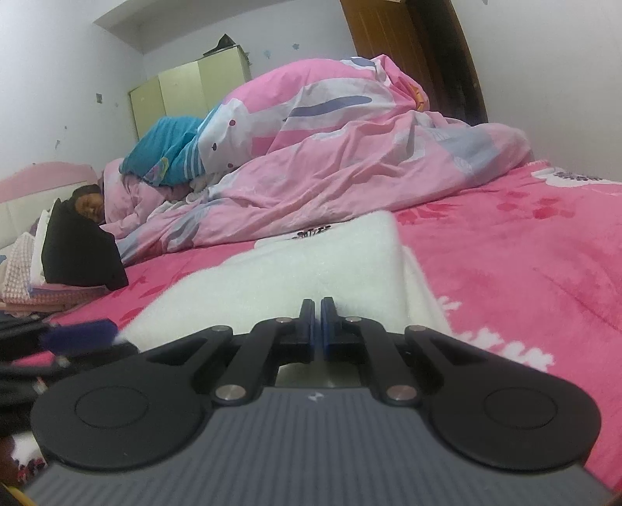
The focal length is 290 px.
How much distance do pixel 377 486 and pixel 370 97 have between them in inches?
33.26

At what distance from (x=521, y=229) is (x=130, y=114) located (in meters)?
2.556

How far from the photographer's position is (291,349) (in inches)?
3.51

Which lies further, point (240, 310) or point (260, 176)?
point (260, 176)

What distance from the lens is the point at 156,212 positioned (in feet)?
2.666

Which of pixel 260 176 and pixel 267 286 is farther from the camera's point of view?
pixel 260 176

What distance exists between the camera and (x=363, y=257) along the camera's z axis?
0.548ft

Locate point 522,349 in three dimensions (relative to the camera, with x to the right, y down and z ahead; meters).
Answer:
(0.116, 0.061, 0.127)

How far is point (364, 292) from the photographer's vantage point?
142 mm

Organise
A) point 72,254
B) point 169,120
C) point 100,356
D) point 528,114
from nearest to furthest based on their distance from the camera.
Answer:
1. point 100,356
2. point 72,254
3. point 169,120
4. point 528,114

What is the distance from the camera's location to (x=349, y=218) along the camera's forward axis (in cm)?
50.3

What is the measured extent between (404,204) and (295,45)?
2.391 m

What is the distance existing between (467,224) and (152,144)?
0.921m

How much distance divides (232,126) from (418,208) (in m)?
0.588

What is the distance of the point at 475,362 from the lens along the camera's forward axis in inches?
2.52

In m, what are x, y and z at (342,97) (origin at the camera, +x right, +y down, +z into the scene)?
(0.066, -0.400, 0.733)

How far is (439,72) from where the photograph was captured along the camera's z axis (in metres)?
2.050

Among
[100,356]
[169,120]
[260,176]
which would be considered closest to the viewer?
[100,356]

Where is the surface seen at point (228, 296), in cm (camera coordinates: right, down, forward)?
(-5.8, 3.4, 17.7)

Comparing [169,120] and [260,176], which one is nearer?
[260,176]

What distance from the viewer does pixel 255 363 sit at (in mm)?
67

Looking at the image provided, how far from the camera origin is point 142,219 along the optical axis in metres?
0.803

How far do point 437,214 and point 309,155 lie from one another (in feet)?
1.040
